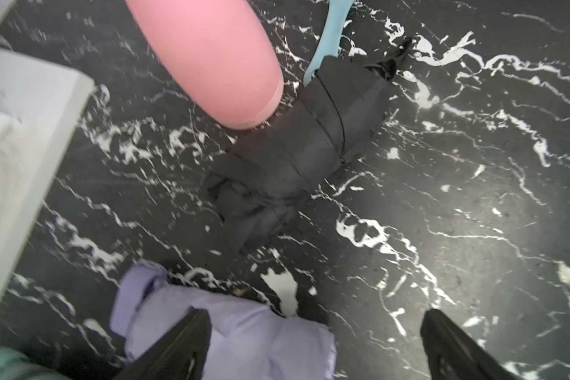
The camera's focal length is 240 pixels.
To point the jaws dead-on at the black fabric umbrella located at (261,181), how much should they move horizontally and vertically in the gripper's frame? The gripper should go 1.4 inches left and 0.8 inches up.
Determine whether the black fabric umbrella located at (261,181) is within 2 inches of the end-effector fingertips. No
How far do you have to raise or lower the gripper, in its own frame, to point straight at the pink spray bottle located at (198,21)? Roughly 4.2 inches up.
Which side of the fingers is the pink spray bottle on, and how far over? Maybe 2.7 inches left.
